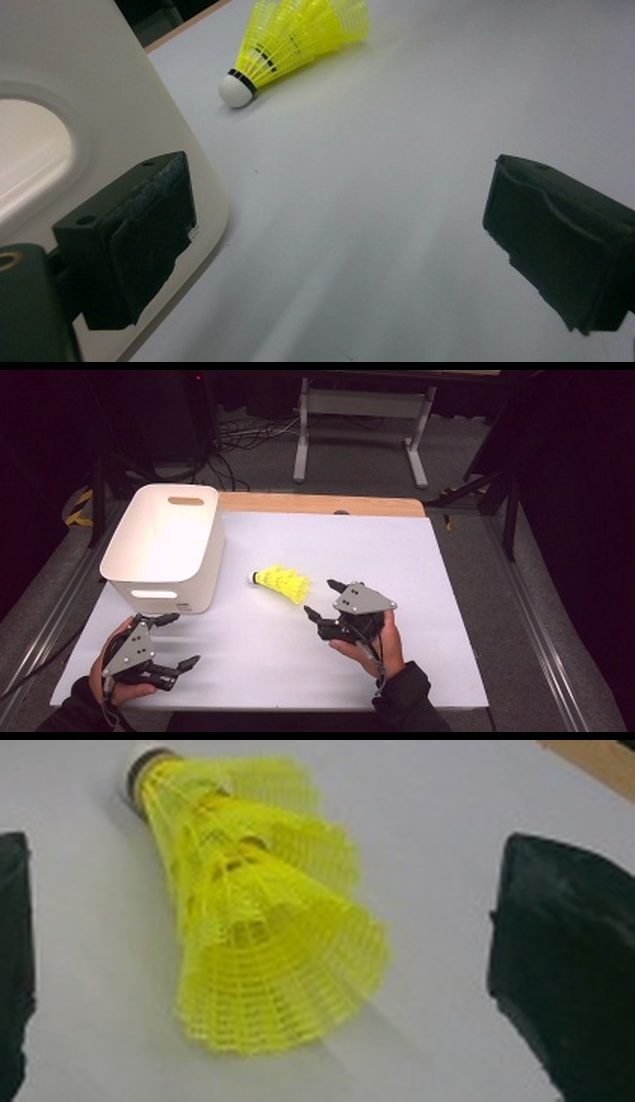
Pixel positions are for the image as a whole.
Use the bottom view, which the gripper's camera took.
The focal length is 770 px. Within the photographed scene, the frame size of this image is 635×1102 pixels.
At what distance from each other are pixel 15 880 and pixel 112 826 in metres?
0.216

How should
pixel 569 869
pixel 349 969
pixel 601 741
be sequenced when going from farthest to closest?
1. pixel 601 741
2. pixel 349 969
3. pixel 569 869

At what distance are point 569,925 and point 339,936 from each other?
155 mm

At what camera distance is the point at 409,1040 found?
0.269 metres

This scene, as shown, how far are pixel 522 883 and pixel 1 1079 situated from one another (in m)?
0.065

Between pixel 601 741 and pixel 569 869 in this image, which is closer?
pixel 569 869

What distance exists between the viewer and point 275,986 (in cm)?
25.1

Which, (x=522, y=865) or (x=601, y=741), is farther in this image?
(x=601, y=741)

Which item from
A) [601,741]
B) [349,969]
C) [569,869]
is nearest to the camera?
[569,869]

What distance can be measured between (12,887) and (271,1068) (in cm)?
16.8

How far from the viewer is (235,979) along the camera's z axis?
9.73 inches

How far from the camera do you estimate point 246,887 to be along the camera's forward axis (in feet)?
0.738

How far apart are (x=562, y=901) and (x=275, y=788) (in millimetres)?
178

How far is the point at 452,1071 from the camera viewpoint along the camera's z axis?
0.872ft

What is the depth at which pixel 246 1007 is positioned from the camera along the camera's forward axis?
24.6cm

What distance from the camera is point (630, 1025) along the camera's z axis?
8.1cm

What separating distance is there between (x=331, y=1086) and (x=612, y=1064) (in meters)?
0.169

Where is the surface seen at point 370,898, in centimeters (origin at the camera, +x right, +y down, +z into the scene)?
(2.0, -1.0, 31.0)

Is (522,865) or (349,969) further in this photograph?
(349,969)

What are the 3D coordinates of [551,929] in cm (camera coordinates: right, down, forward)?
(2.6, 0.1, 9.3)

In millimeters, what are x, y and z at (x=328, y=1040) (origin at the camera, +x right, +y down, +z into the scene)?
(2, 38, 258)

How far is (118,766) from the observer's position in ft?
1.045

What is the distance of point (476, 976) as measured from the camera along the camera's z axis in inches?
11.76
